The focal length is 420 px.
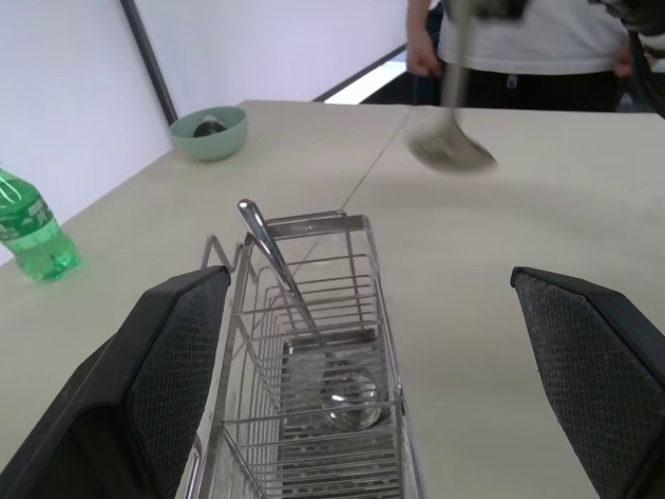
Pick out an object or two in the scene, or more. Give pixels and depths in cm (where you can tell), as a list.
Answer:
- basket (314, 419)
- person (524, 49): 83.8 cm
- green bowl (214, 150): 68.2 cm

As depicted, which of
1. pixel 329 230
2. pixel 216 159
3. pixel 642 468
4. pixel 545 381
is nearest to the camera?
pixel 642 468

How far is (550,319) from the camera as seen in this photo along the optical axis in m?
0.086

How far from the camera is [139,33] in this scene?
86.8 cm

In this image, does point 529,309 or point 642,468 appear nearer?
point 642,468

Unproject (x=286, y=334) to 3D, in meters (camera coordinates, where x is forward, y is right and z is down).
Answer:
(0.333, -0.037, 0.068)

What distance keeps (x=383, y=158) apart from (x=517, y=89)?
17.83 inches

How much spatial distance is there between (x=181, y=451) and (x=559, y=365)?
7.3cm

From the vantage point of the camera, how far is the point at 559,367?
83 millimetres

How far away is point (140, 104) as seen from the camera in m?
0.925

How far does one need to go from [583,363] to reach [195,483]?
14.0cm

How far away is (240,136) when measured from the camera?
0.693 m

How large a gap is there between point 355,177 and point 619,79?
66.1 cm

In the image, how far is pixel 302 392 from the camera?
12.28 inches

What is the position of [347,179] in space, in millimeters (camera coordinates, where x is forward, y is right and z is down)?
(583, 21, -98)

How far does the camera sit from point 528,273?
9.8cm

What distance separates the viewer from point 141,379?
0.197 ft

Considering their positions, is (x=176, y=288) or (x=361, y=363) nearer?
(x=176, y=288)
